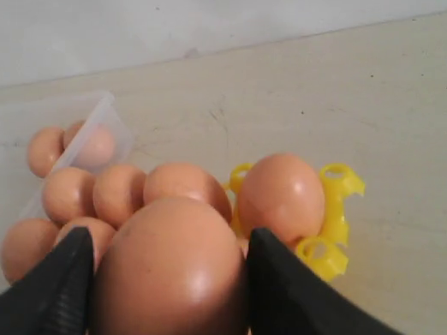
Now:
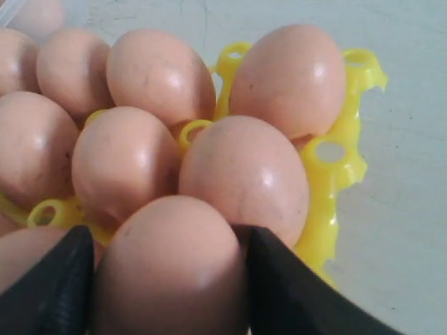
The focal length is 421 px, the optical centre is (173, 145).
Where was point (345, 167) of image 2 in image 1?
[328, 261]
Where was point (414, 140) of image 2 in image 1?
[403, 232]
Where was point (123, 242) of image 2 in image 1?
moved
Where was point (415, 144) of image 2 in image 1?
[404, 236]
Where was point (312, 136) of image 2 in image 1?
[302, 238]
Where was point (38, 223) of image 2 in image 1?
hidden
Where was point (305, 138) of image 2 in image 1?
[297, 240]
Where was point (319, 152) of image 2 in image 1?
[308, 251]
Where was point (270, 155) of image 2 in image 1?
hidden
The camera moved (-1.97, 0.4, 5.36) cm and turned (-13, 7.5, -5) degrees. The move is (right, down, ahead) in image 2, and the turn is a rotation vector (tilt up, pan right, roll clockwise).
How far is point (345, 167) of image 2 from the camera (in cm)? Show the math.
In image 1: (328, 261)
Lens distortion: small
Corrected for the turn = (328, 261) rotated by (13, -7.5, 5) degrees = (258, 170)
Shift in x = 258 − 345 = -87 px
Pixels from centre = 258 − 173 = 85 px
Depth = (focal length × move right − pixels from centre × move ahead) ÷ shift = (421 × (-1.97) − 85 × 5.36) ÷ (-87) = (-829.37 − 455.6) ÷ (-87) = -1284.97 ÷ (-87) = 14.8 cm
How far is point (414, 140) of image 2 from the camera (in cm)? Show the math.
In image 1: (403, 232)
Lens distortion: small
Corrected for the turn = (403, 232) rotated by (13, -7.5, 5) degrees = (328, 149)
Shift in x = 328 − 414 = -86 px
Pixels from centre = 328 − 173 = 155 px
Depth = (focal length × move right − pixels from centre × move ahead) ÷ shift = (421 × (-1.97) − 155 × 5.36) ÷ (-86) = (-829.37 − 830.8) ÷ (-86) = -1660.17 ÷ (-86) = 19.3 cm
